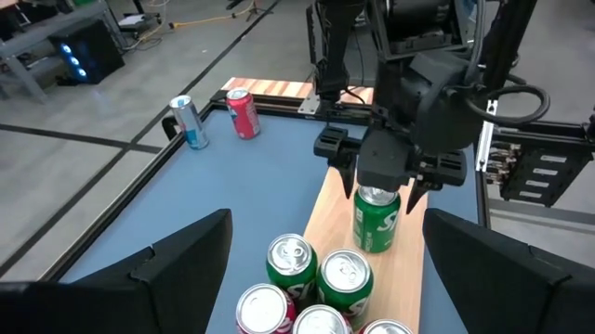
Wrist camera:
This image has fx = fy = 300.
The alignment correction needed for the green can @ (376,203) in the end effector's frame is 3.6 in right and 5.0 in down.
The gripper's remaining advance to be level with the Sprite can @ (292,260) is 7.9 in.
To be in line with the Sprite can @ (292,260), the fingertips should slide 0.8 in left.
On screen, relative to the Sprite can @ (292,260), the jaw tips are higher.
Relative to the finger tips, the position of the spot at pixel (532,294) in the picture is lower.
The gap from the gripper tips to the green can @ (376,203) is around 12.3 in.
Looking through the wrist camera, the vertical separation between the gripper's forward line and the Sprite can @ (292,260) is 6.5 in down.
